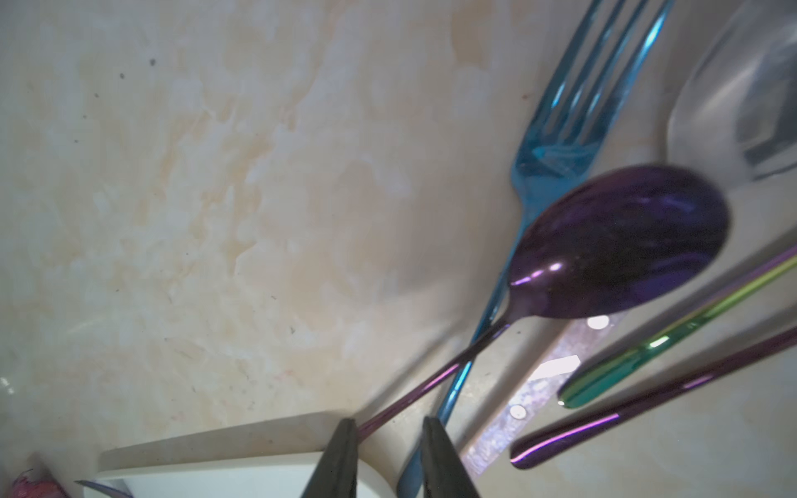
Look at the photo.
<question>If the two objects were slid sideways until they lined up along the camera's line of sight, which would block the other from view, the purple spoon at pixel 620,245 or the pearly flat handle at pixel 531,389?</question>
<answer>the purple spoon</answer>
<question>In the camera image, does the purple spoon at pixel 620,245 fail to be on the gripper's left?</question>
<answer>yes</answer>
<question>If I tell the robot to shift its gripper rightward in the camera frame, will that help it reach the green iridescent handle at pixel 670,340?</question>
<answer>yes</answer>
<question>Which of left or right would make the claim 'the green iridescent handle at pixel 670,340 isn't on the gripper's ___' a lie, judging by the camera view?</question>
<answer>right</answer>
<question>To crop the purple spoon at pixel 620,245 out of the photo while keeping the green iridescent handle at pixel 670,340, which edge should you trim from: bottom or top?</question>
<answer>top</answer>
<question>With x increasing rightward, is the step dx from the purple spoon at pixel 620,245 to the image centre positive?</question>
<answer>no</answer>
